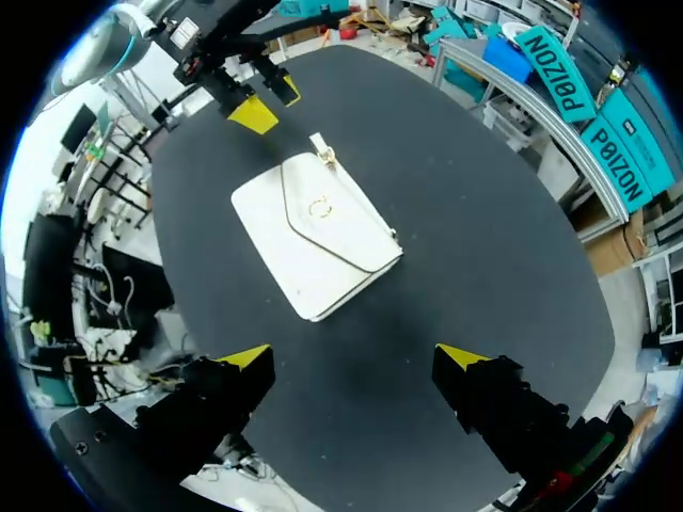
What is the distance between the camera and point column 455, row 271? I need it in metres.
0.285
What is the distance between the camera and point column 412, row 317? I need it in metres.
0.275
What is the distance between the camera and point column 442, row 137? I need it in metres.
0.342
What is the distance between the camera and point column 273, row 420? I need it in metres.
0.249
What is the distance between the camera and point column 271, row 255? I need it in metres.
0.239
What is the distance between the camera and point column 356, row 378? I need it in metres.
0.261
